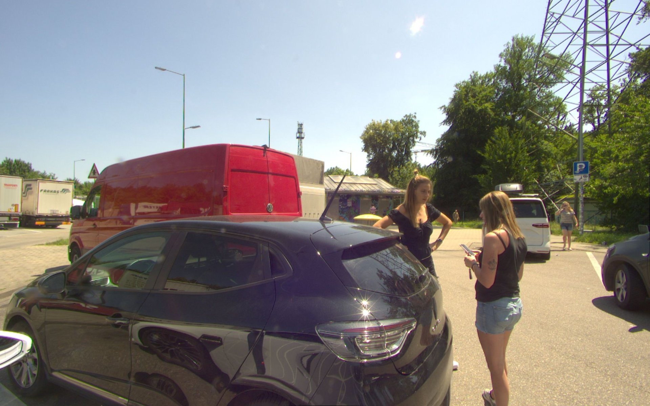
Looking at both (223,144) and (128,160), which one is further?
(128,160)

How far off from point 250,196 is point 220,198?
0.48 meters

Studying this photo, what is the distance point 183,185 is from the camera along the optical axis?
5.45 meters

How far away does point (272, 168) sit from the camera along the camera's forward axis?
18.5ft

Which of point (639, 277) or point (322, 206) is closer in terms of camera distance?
point (639, 277)

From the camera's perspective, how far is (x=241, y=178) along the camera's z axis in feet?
16.9

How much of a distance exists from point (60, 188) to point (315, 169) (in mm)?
29363

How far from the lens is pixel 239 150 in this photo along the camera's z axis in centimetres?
514

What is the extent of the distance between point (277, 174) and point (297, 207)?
750mm

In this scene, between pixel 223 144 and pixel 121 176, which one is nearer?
pixel 223 144

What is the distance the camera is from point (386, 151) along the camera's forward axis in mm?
64461

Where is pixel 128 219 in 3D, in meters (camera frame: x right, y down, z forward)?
(-3.84, 0.20, 6.47)

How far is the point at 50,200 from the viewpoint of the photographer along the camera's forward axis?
2778 cm

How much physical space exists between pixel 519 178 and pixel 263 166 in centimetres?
3219

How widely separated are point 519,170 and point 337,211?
17354 millimetres

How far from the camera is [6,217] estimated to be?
24.9 meters

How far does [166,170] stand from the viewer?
5.87 meters

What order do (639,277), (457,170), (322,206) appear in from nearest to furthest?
(639,277) < (322,206) < (457,170)

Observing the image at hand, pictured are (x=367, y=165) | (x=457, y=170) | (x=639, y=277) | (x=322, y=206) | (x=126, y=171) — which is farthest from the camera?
(x=367, y=165)

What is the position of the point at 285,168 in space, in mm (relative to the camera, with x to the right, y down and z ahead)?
(-706, -698, 5929)

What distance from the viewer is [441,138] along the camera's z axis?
184ft

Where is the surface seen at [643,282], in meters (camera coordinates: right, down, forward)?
(4.53, 1.00, 4.74)

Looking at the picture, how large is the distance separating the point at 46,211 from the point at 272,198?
31.3 meters
